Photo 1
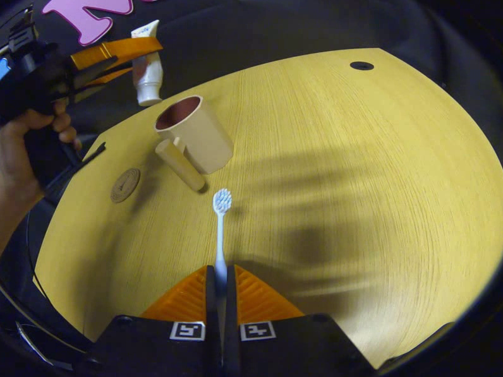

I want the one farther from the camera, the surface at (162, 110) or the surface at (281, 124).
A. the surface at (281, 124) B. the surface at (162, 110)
B. the surface at (162, 110)
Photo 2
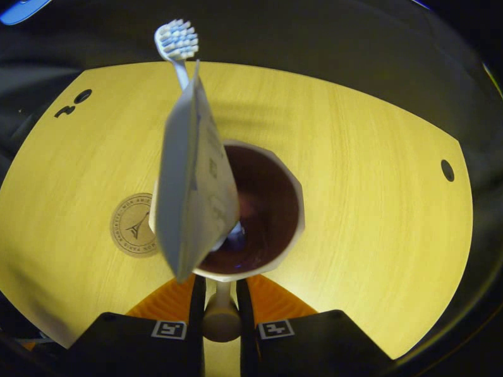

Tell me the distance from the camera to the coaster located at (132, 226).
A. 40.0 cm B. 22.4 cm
B. 22.4 cm
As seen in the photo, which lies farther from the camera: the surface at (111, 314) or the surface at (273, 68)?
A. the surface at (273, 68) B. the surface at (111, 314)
A. the surface at (273, 68)
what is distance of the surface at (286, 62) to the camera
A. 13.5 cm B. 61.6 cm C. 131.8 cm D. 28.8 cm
D. 28.8 cm
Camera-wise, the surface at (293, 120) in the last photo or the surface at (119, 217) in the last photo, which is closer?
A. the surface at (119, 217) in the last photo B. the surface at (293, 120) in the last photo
A. the surface at (119, 217) in the last photo
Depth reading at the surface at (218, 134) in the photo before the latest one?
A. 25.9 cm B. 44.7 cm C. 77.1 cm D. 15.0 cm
A. 25.9 cm
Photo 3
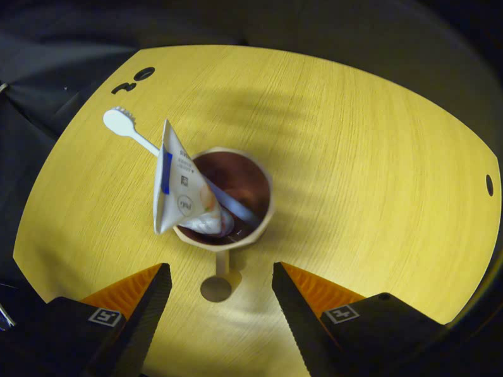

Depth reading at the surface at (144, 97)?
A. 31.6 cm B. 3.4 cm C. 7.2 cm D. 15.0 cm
A. 31.6 cm
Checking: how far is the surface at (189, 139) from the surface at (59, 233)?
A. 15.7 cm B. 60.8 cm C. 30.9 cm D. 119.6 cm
C. 30.9 cm
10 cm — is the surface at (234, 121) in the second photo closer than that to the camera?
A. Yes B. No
B. No
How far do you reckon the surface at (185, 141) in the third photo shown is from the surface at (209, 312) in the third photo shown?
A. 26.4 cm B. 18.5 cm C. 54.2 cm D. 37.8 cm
A. 26.4 cm
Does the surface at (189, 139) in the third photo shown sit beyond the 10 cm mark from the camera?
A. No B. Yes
B. Yes
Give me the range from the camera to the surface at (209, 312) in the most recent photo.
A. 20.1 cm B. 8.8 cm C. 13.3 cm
A. 20.1 cm
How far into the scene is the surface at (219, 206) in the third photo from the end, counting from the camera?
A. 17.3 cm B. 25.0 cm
A. 17.3 cm
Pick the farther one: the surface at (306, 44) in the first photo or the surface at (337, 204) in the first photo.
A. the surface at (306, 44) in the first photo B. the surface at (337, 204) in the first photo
A. the surface at (306, 44) in the first photo
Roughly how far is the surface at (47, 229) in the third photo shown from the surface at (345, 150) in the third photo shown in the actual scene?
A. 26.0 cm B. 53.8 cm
B. 53.8 cm
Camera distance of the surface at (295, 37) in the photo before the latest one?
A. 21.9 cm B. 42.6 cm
A. 21.9 cm
